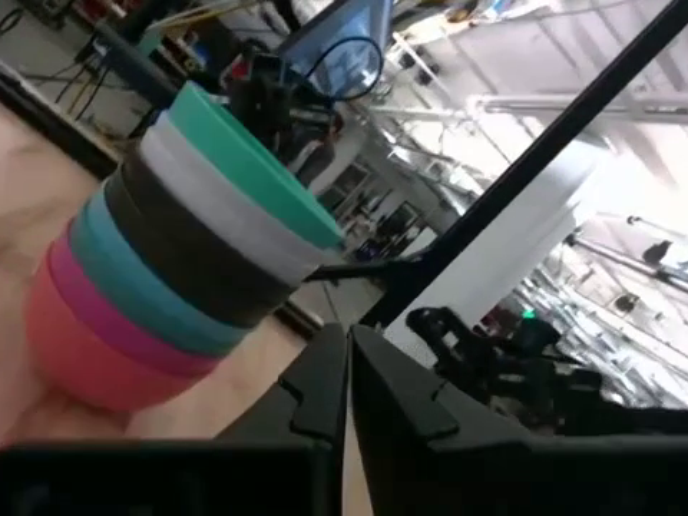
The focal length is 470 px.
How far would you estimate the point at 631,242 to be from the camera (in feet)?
16.197

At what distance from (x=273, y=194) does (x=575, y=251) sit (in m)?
5.729

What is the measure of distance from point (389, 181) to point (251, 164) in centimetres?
481.8

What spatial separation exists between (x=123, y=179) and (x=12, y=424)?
148 mm

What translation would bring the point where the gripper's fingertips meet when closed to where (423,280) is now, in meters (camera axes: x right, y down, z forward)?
(0.134, 0.019, 0.707)

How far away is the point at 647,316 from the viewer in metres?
5.096

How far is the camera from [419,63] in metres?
5.092

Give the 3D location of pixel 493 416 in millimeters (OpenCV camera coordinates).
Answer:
(20, 22, 65)

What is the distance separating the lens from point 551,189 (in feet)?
13.869

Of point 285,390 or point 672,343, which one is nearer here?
point 285,390

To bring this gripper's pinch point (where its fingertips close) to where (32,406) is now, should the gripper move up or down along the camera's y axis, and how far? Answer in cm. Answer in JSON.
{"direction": "down", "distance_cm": 6.2}

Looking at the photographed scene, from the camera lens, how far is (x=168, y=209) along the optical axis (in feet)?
0.848

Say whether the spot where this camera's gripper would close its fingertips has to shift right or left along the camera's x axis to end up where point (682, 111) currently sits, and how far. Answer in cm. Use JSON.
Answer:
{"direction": "right", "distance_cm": 260.8}

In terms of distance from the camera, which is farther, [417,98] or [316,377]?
[417,98]

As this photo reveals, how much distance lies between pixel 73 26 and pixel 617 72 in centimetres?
415.8

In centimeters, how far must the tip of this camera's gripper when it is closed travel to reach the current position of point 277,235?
16.6

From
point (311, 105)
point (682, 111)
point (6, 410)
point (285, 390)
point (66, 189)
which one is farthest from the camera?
point (682, 111)

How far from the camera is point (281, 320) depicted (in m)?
0.576

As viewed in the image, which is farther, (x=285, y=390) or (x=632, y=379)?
(x=632, y=379)

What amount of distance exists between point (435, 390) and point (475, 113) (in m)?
5.322

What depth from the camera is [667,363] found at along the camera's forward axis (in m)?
5.038

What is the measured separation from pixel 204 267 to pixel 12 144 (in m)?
0.294

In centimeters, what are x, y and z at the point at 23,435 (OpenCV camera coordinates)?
(-16.7, 9.2, 22.5)

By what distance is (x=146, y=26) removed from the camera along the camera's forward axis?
100.2 cm

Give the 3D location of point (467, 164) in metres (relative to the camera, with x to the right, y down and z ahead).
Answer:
(1.301, -0.996, 5.061)

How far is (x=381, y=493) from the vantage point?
3.12 inches

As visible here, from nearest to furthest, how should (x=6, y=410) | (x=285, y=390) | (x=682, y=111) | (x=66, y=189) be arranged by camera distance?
(x=285, y=390), (x=6, y=410), (x=66, y=189), (x=682, y=111)
